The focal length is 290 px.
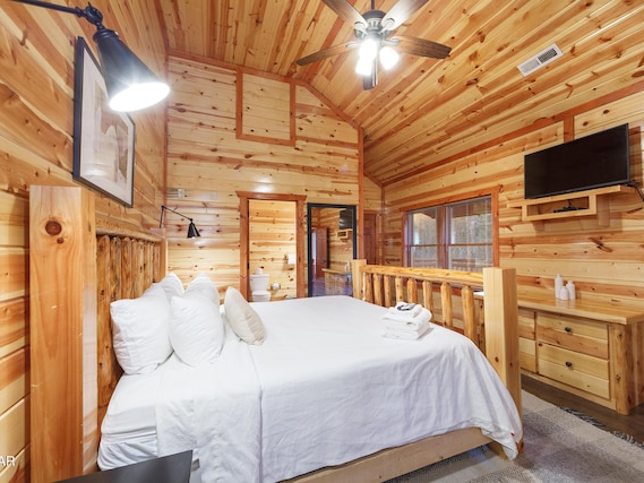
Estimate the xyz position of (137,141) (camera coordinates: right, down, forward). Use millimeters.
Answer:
(-1430, -774, 2268)

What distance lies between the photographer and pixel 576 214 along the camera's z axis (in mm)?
2778

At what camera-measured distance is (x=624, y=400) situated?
2166mm

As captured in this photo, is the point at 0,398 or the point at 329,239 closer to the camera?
the point at 0,398

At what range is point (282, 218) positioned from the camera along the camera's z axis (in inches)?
235

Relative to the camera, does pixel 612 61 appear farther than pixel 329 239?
No

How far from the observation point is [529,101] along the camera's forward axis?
3.21 meters

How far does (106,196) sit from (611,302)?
412 cm

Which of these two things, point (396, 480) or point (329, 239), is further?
point (329, 239)

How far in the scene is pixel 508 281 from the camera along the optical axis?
1.64m

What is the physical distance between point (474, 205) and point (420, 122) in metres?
1.49

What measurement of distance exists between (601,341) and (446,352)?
1.76m

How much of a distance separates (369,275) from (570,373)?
1958 mm

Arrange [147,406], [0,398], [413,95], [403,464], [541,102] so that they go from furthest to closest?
[413,95] > [541,102] > [403,464] > [147,406] > [0,398]

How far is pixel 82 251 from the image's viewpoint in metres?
0.97

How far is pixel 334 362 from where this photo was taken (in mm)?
1424

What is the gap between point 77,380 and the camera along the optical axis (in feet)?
3.12

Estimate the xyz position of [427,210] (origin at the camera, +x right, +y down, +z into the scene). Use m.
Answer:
(1.91, -0.55, 5.17)

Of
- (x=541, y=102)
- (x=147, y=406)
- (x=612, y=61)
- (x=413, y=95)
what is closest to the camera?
(x=147, y=406)

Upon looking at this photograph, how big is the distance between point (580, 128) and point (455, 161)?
1658mm

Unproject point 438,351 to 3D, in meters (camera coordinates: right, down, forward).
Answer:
(0.65, 0.61, 1.58)

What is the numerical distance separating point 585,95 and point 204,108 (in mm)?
4589

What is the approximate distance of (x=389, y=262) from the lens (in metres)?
6.02
